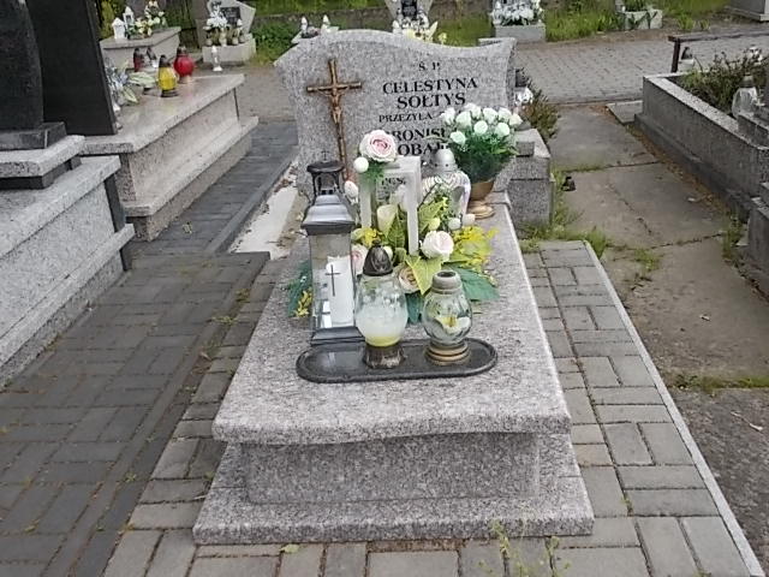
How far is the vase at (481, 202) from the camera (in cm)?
322.8
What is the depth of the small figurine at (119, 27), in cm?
1022.2
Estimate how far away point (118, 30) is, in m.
10.147
